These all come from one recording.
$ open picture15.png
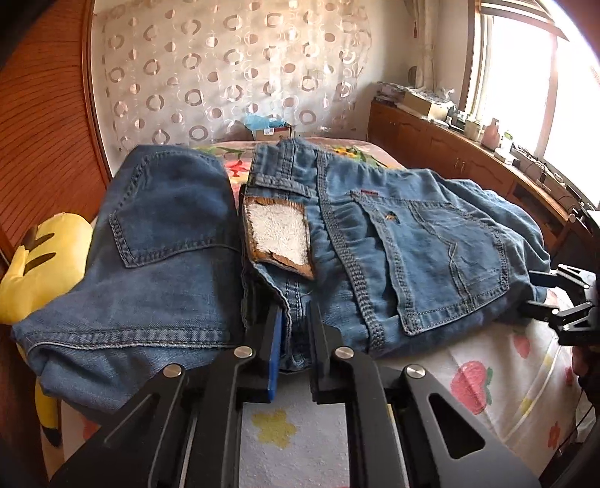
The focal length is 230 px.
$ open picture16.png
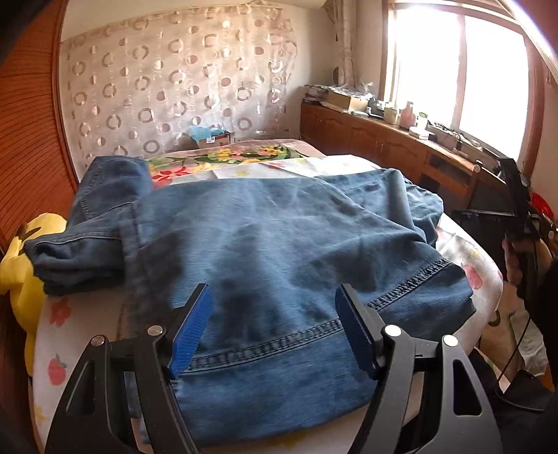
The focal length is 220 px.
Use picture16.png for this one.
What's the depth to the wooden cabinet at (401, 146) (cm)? 119.9 centimeters
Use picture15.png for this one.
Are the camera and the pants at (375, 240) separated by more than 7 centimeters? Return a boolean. True
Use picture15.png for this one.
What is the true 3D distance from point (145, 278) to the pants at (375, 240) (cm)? 15.6 centimeters
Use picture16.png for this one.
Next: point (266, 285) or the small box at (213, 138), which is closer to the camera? Point (266, 285)
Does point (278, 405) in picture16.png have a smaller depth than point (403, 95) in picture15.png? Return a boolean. True
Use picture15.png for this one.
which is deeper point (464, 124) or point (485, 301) Point (464, 124)
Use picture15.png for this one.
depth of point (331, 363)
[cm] 7.4 centimeters
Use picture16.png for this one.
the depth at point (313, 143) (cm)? 201.6 centimeters
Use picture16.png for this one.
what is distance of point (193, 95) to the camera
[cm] 151.5 centimeters
